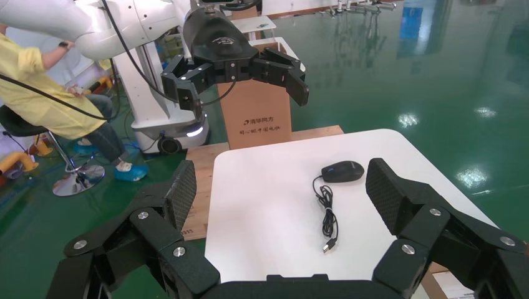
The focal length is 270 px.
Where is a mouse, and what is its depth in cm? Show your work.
Location: (344, 171)
Endpoints: (342, 161), (343, 182)
Size in the image = sqrt((343 - 342)**2 + (182 - 161)**2) = 21 px
Actual size ~ 5.2 cm
Depth = focal length * actual size / size in the image = 270 * 5.2 / 21 = 66.9 cm
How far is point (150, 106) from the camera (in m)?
1.951
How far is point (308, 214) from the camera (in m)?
0.607
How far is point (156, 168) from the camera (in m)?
2.232
